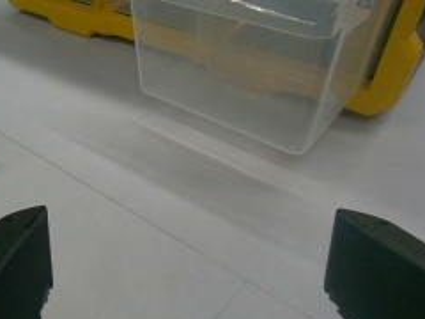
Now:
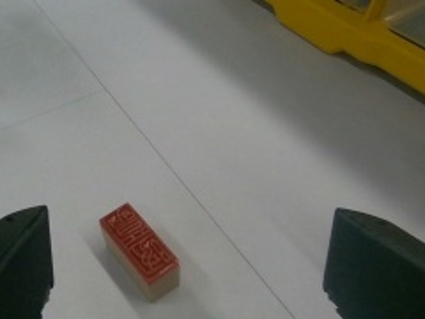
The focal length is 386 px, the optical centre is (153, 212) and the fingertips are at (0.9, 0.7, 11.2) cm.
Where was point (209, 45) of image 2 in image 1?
[5, 48]
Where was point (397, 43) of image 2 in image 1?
[119, 17]
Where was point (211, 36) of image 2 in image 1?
[6, 43]
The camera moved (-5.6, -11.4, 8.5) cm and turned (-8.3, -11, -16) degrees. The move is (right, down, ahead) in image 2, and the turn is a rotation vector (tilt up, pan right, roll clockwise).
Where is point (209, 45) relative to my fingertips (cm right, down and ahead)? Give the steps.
Same point in image 1: (5, 48)
Lens distortion: small
Without the rotation = (5, 48) rotated by (8.3, 11, 16) degrees = (135, -40)
Shift in y = -40 - 45 = -85 px
Pixels from centre = -40 - 212 = -252 px
Depth = (focal length * move down - pixels from centre * move ahead) / shift = (386 * (-11.4) - (-252) * 8.5) / (-85) = (-4400.4 - (-2142)) / (-85) = -2258.4 / (-85) = 26.6 cm
Right of the camera = (x - centre x) * depth / focal length = (209 - 153) * 26.6 / 386 = 3.9 cm
Down from the camera = (y - centre y) * depth / focal length = (45 - 212) * 26.6 / 386 = -11.5 cm
From the fingertips = (right, down, depth) - fingertips = (3.9, -11.5, 26.6) - (0.9, 0.7, 11.2) = (3.0, -12.2, 15.4) cm
Between the fingers? no
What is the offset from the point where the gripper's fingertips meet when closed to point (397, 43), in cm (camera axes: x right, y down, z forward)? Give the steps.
Same point in image 1: (119, 17)
Lens distortion: small
Without the rotation = (119, 17) rotated by (8.3, 11, 16) degrees = (262, -54)
Shift in x = 262 - 397 = -135 px
Pixels from centre = 262 - 153 = 109 px
Depth = (focal length * move right - pixels from centre * move ahead) / shift = (386 * (-5.6) - 109 * 8.5) / (-135) = (-2161.6 - 926.5) / (-135) = -3088.1 / (-135) = 22.9 cm
Right of the camera = (x - centre x) * depth / focal length = (397 - 153) * 22.9 / 386 = 14.5 cm
Down from the camera = (y - centre y) * depth / focal length = (43 - 212) * 22.9 / 386 = -10.0 cm
From the fingertips = (right, down, depth) - fingertips = (14.5, -10.0, 22.9) - (0.9, 0.7, 11.2) = (13.6, -10.7, 11.7) cm
Between the fingers? no
